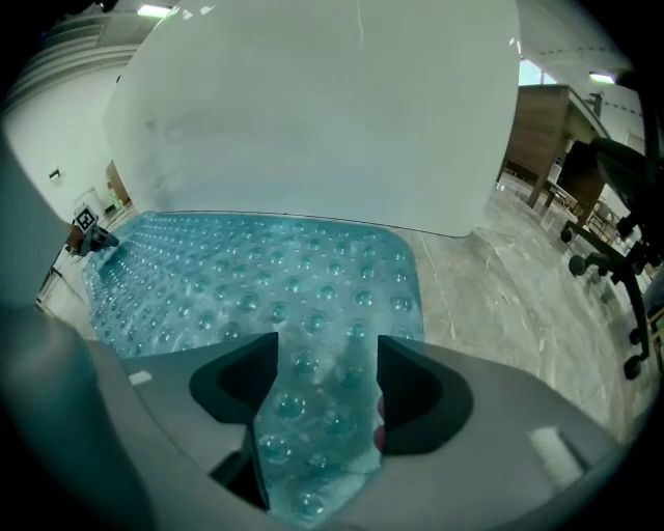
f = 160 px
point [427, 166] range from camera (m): 0.218
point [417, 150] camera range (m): 0.206
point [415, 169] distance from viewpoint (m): 0.225
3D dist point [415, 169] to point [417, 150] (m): 0.032
